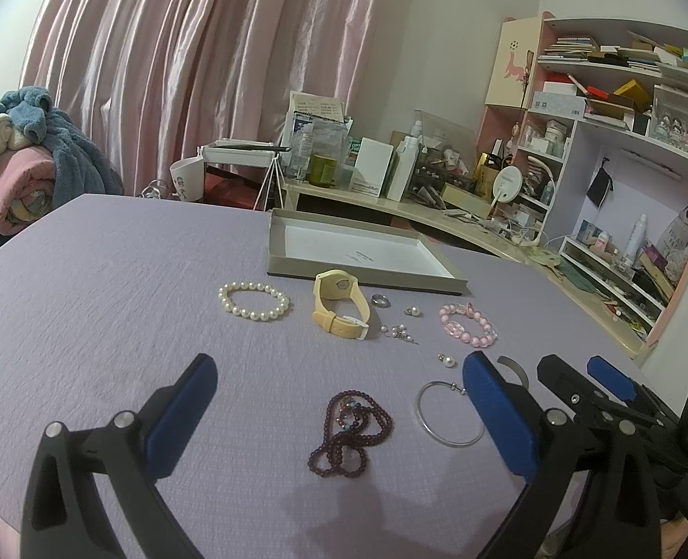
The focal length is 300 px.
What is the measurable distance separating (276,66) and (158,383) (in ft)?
3.889

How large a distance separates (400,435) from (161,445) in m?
0.184

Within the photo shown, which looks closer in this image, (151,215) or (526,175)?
(151,215)

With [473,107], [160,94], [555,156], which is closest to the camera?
[160,94]

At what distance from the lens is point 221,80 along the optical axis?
2.904 feet

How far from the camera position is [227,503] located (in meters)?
0.126

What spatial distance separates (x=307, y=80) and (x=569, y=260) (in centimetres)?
122.5

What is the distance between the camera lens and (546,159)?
0.898 meters

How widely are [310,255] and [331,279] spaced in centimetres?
12.0

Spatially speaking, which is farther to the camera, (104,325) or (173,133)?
(173,133)

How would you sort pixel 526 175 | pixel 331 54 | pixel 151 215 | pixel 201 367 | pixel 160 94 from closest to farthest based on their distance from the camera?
pixel 201 367, pixel 151 215, pixel 160 94, pixel 331 54, pixel 526 175

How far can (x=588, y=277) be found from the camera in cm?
78.4

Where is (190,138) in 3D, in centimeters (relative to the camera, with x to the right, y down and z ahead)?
(-58.8, -53.8, 92.9)

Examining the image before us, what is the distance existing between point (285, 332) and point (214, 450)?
5.41 inches

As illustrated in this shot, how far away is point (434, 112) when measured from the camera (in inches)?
45.87

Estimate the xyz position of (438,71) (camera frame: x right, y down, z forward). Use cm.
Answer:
(43.8, -95.5, 106.5)

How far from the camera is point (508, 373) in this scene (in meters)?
0.291

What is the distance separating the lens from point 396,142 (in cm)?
119.6

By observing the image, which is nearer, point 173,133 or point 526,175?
point 173,133

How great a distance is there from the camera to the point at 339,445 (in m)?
0.179

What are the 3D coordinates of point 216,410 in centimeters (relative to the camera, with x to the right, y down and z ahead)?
(-9.0, 9.3, 18.2)

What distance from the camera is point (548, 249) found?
909 millimetres

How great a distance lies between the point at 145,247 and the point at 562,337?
0.665m
